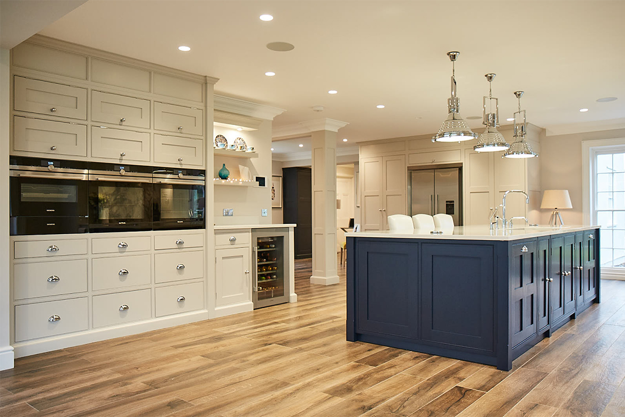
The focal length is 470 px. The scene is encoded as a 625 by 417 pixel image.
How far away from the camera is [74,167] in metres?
3.83

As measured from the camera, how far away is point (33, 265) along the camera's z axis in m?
3.57

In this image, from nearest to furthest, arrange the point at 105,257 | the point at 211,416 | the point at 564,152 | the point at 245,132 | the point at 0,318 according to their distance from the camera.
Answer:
the point at 211,416
the point at 0,318
the point at 105,257
the point at 245,132
the point at 564,152

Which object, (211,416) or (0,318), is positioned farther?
(0,318)

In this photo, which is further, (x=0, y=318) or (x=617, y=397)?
(x=0, y=318)

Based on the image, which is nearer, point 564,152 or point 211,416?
point 211,416

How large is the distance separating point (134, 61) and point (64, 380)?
2.73 m

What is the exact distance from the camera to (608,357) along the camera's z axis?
3467 mm

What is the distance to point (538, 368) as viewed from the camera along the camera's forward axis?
3.22m

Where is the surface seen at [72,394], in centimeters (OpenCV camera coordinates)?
(-142, 111, 278)

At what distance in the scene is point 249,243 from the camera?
5238 mm

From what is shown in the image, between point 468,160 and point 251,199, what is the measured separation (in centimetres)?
401

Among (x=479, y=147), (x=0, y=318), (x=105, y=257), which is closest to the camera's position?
(x=0, y=318)

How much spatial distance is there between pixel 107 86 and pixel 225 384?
2.73 m

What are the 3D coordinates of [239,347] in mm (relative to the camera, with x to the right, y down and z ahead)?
(-588, 1122, 3768)

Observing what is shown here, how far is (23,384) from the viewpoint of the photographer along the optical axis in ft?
9.68

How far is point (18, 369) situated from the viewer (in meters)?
3.23

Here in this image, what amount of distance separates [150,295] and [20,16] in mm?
2485

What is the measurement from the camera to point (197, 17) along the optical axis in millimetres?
3375

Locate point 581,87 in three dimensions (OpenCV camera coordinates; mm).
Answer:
(3081, -1386, 5352)

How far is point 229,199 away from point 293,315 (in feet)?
5.47

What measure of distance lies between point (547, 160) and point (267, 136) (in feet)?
16.2

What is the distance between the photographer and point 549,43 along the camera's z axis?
3.90 meters
